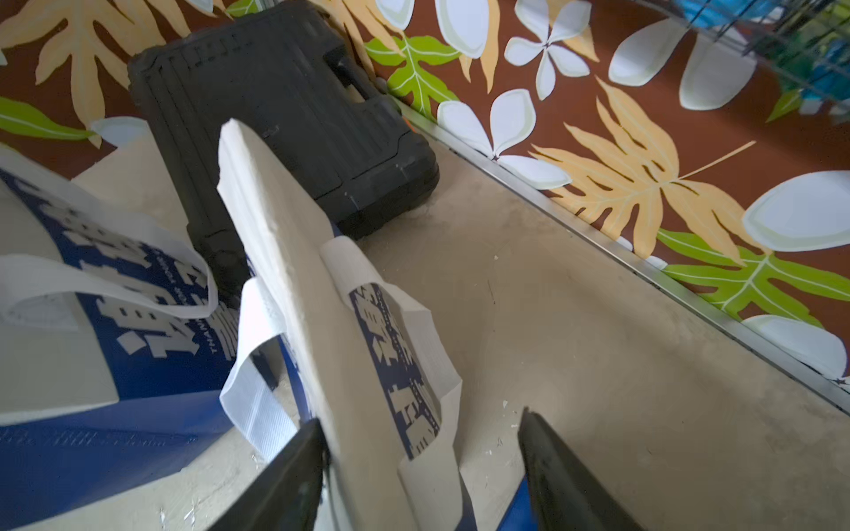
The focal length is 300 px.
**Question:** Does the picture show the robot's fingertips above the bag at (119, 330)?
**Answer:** No.

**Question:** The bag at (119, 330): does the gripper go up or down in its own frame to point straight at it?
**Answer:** Shift down.

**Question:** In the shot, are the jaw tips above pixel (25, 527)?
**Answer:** Yes.

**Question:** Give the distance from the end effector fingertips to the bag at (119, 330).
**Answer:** Around 216mm to the bag at (119, 330).

